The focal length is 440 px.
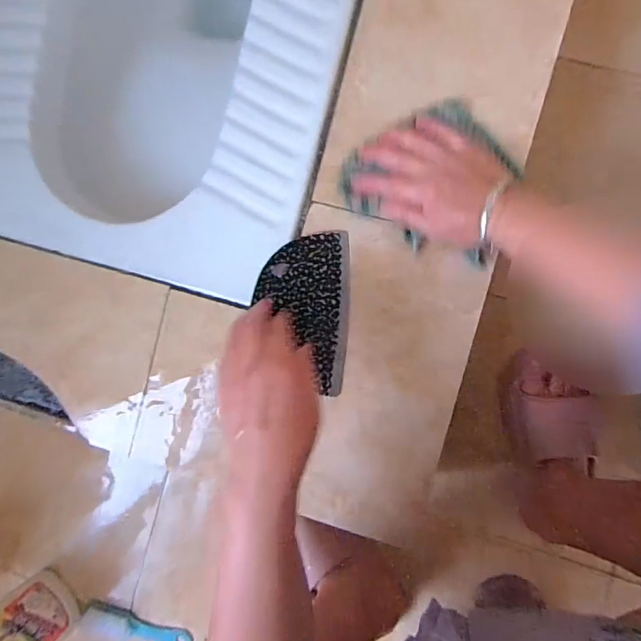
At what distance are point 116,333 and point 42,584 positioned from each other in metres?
0.461

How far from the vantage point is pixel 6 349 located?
0.488 meters

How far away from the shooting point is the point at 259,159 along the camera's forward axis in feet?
1.398

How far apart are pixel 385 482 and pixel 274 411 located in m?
0.184

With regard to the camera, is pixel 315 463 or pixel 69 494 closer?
pixel 315 463

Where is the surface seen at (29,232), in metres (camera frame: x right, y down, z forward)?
(-0.307, -0.094, 0.476)

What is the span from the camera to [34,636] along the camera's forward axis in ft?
2.055

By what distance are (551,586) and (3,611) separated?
698 mm

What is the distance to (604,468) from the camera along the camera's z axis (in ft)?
1.647

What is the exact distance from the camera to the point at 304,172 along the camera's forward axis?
1.374 ft

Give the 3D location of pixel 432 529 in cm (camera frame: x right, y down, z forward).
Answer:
(14.6, 26.8, 57.8)

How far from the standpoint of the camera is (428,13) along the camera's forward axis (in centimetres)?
38.7

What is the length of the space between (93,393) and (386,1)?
483mm

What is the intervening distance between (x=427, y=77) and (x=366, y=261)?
0.177 m

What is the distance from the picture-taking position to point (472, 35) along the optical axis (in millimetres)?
385

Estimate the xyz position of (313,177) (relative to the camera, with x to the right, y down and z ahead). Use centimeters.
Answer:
(-0.6, -13.8, 41.8)

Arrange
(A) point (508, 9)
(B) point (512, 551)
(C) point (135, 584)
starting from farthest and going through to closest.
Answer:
1. (C) point (135, 584)
2. (B) point (512, 551)
3. (A) point (508, 9)

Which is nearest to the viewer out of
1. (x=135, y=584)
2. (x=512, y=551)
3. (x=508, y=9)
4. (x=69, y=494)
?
(x=508, y=9)

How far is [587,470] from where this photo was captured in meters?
0.514

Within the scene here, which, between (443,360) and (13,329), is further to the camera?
(13,329)

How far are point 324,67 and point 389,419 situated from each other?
1.111 ft

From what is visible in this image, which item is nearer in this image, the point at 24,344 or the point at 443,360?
the point at 443,360

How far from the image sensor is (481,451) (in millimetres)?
579
